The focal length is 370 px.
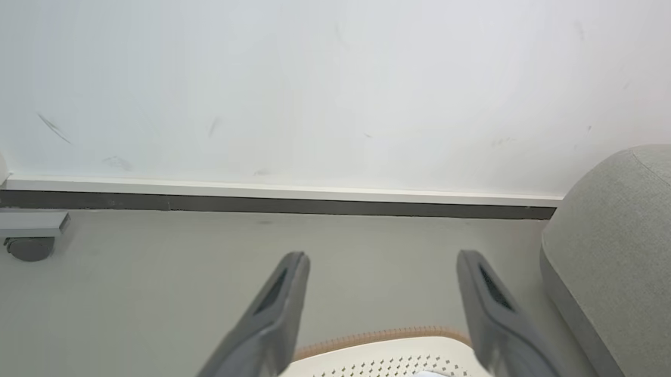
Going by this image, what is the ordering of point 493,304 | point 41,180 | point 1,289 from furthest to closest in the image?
1. point 41,180
2. point 1,289
3. point 493,304

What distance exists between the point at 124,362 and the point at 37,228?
0.27 meters

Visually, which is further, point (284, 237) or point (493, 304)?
point (284, 237)

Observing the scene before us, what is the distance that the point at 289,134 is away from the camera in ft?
2.37

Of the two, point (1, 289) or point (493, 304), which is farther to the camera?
point (1, 289)

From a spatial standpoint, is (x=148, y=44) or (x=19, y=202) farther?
(x=19, y=202)

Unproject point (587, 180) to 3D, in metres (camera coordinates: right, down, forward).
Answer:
(0.409, -0.016, 0.562)

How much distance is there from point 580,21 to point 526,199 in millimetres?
388

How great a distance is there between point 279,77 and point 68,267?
19.14 inches

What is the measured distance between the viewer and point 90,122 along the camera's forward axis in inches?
26.94

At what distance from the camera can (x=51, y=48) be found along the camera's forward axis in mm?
615

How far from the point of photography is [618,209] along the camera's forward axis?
19.22 inches

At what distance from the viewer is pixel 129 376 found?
0.51 meters

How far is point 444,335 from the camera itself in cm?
43.1

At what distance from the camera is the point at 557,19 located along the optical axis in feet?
2.05

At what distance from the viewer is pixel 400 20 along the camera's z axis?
0.62 meters

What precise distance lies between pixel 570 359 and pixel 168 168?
0.80m

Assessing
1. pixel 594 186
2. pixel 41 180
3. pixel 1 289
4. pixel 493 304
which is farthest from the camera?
pixel 41 180

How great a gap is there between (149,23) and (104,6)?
0.06 m

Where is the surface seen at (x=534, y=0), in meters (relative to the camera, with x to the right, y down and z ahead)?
(0.328, -0.312, 0.607)

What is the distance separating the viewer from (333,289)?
661 mm

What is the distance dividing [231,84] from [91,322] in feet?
1.44

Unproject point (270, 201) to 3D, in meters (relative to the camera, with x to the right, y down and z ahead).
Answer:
(-0.135, 0.029, 0.800)
